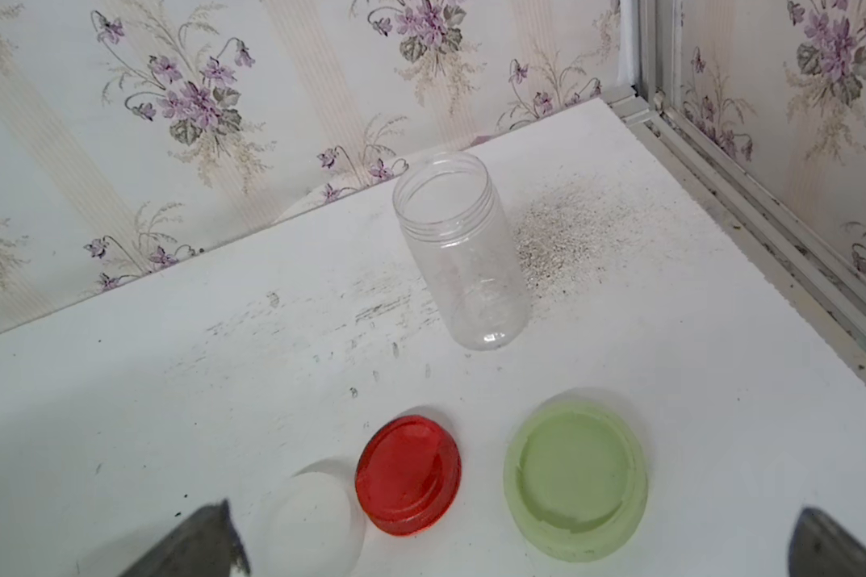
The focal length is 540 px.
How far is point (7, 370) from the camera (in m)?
0.472
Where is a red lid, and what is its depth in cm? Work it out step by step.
Position in the image: (412, 466)
Opposite edges: (365, 448), (451, 502)
Span in the image = √((451 − 365)² + (502 − 448)²) = 102 px
Physical span ≈ 6.4 cm
Distance from the camera = focal length × physical span / span in the image = 540 × 6.4 / 102 = 33.9 cm
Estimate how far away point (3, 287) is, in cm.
52.8
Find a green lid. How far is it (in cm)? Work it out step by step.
Position in the image: (573, 456)
Opposite edges: (504, 480), (646, 480)
Span in the image = 646 − 504 = 142 px
Physical span ≈ 7.9 cm
Distance from the camera = focal length × physical span / span in the image = 540 × 7.9 / 142 = 30.0 cm
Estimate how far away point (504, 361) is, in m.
0.379
